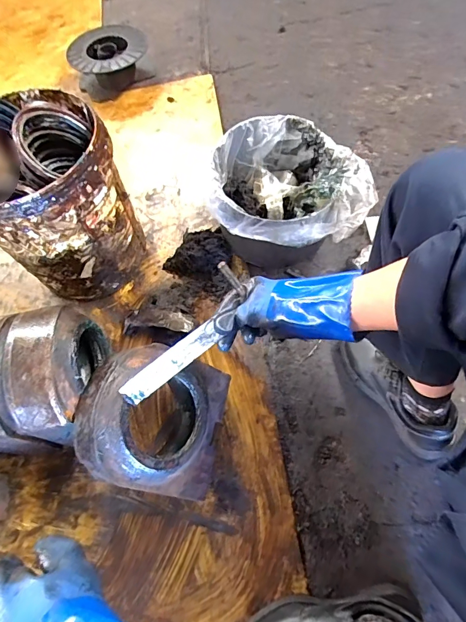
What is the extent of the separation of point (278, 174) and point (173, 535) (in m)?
0.767

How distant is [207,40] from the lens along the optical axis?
1291 mm

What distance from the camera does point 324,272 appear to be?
87.9 centimetres

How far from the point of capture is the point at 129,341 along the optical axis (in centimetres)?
82.0

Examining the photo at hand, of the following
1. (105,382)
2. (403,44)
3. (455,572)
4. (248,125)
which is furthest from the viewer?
(403,44)

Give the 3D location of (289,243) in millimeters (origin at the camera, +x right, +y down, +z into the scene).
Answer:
(114, -137, 767)

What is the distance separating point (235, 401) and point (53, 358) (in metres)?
0.345

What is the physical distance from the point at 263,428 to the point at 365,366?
0.745ft

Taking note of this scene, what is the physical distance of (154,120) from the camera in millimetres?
1120

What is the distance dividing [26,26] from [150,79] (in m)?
0.604

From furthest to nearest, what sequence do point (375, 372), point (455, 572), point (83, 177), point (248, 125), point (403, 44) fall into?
point (403, 44) > point (248, 125) > point (375, 372) > point (83, 177) > point (455, 572)

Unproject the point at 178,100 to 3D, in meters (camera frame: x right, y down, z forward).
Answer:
(-0.165, -0.639, 1.157)

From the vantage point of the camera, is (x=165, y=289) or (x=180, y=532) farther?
(x=165, y=289)

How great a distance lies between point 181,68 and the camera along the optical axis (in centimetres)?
124.2

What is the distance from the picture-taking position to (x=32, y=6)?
1453 mm

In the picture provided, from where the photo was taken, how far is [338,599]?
1.945ft

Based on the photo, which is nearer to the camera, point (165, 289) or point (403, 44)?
point (165, 289)

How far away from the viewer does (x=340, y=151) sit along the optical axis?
2.614ft

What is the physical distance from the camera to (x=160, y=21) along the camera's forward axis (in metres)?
1.360

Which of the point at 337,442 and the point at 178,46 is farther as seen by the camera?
the point at 178,46

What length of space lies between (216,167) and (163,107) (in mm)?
472

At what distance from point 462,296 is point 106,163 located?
592 mm

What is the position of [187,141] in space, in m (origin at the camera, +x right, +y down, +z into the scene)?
(-0.132, -0.486, 1.094)
